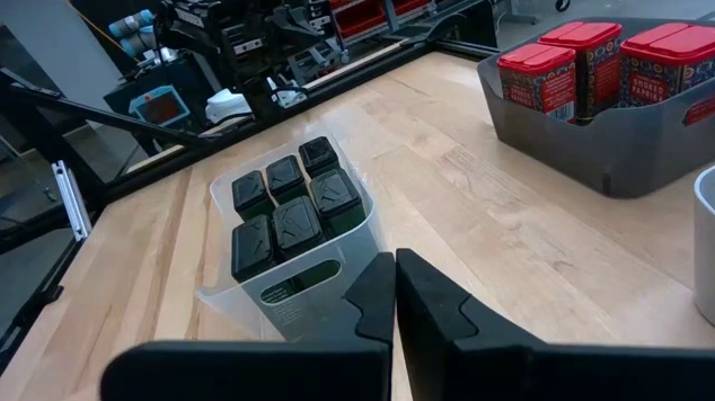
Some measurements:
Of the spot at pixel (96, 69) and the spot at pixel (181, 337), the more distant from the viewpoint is the spot at pixel (96, 69).
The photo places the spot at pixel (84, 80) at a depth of four thousand two hundred eighteen millimetres.
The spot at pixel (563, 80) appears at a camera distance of three hundred twenty-five millimetres.
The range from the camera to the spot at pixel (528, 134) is three hundred forty-four millimetres.
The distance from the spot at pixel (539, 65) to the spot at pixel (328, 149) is two hundred two millimetres.
